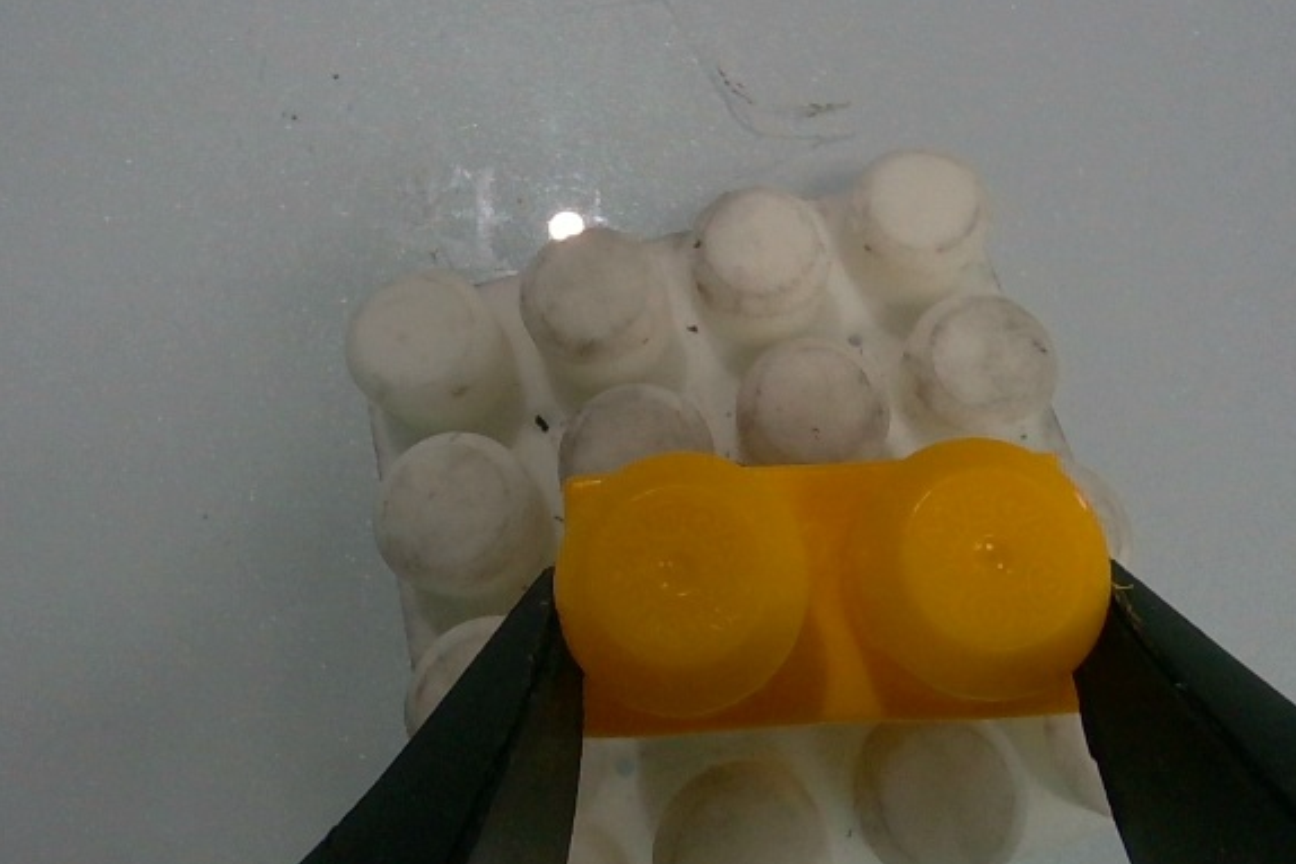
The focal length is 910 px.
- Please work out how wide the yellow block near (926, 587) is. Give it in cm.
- Roughly 2.7 centimetres.
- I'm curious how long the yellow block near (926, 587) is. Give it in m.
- 0.052 metres or so.
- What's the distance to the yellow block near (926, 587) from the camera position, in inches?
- Somewhere near 3.3 inches.
